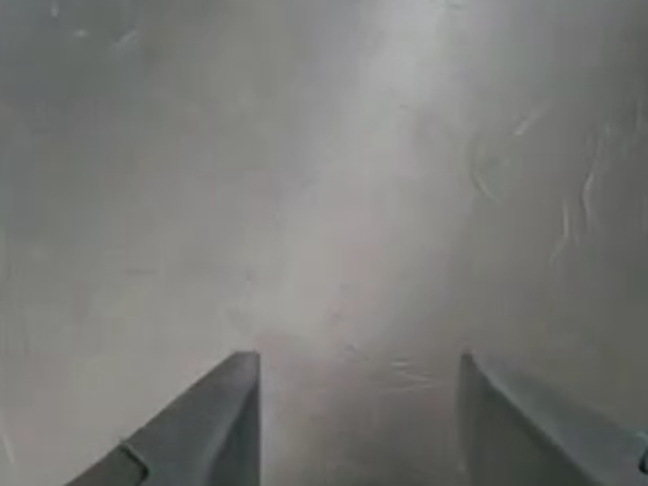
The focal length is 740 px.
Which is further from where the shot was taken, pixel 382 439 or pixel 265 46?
pixel 265 46

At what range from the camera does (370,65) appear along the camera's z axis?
24.6 cm

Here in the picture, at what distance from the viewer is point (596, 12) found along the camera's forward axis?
9.75 inches

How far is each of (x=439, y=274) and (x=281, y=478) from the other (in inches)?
3.02

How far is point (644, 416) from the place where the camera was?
21.4 centimetres

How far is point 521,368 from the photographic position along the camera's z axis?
0.219 meters

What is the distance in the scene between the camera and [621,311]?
222mm

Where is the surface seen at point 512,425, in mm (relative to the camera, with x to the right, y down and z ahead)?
(22, 21, 85)

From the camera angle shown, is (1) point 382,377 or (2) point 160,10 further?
(2) point 160,10

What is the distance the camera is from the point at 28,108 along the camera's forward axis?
24.9cm

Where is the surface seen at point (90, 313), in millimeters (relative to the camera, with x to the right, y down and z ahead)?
(-74, 22, 229)

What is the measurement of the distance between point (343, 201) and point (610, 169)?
3.29 inches

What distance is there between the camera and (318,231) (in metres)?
0.232

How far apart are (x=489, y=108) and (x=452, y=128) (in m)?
0.014

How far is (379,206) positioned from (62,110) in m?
0.112

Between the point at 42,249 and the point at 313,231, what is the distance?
0.288 ft

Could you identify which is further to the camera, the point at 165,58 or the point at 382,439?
the point at 165,58

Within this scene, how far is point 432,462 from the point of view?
0.698ft

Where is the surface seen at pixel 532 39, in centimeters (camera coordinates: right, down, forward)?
(6.8, -6.6, 24.6)

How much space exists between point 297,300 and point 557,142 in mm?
96

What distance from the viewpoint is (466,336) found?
222 millimetres
